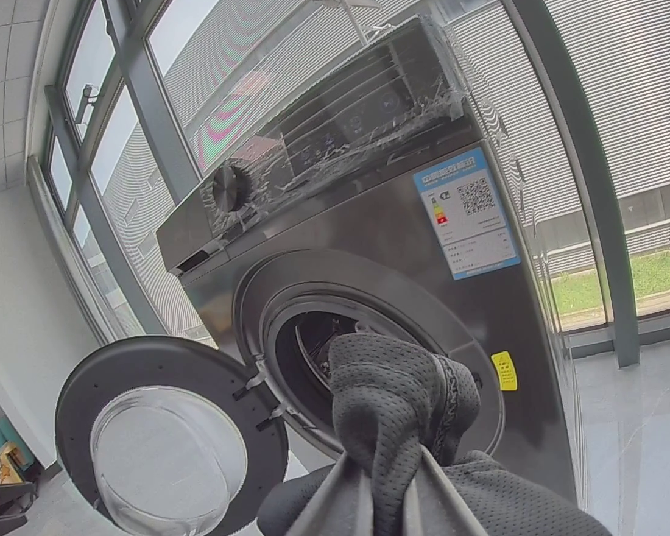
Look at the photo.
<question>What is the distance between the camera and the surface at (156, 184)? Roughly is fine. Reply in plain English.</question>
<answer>From the viewpoint of this photo, the surface at (156, 184) is 70 in away.</answer>
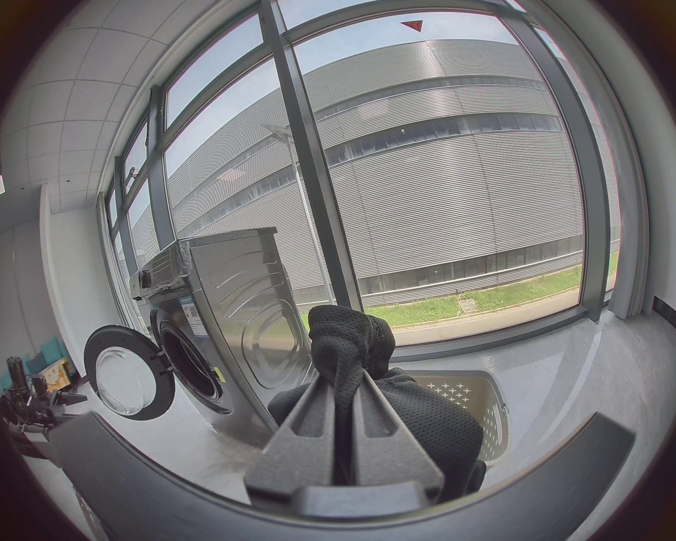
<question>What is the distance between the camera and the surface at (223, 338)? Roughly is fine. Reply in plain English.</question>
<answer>From the viewpoint of this photo, the surface at (223, 338) is 15 in away.</answer>
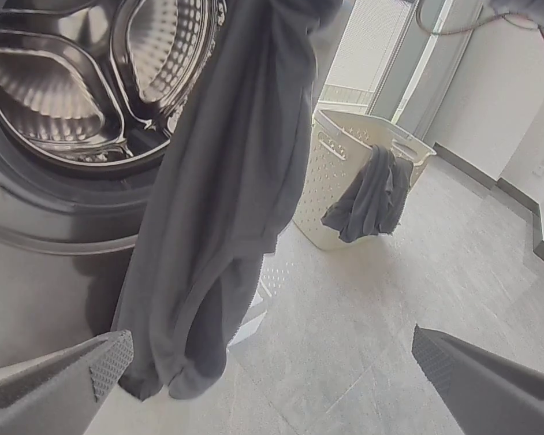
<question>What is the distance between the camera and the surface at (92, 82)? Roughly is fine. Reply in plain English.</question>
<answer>From the viewpoint of this photo, the surface at (92, 82) is 18 in away.</answer>
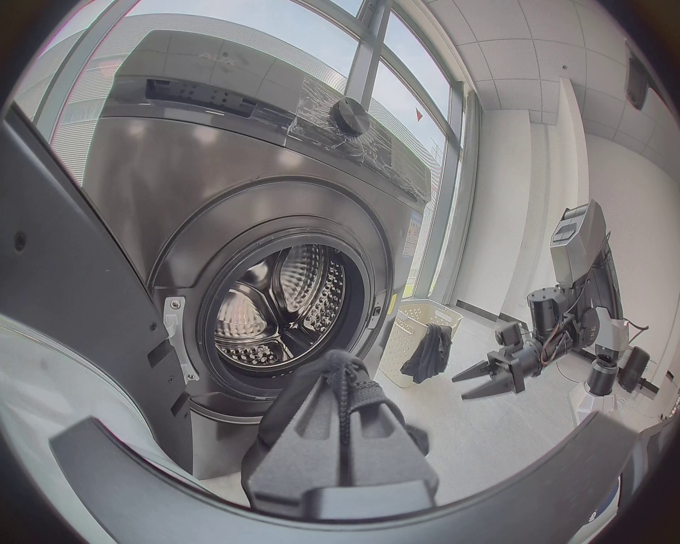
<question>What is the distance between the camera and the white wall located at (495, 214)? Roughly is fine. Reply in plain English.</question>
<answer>From the viewpoint of this photo, the white wall located at (495, 214) is 68 in away.</answer>
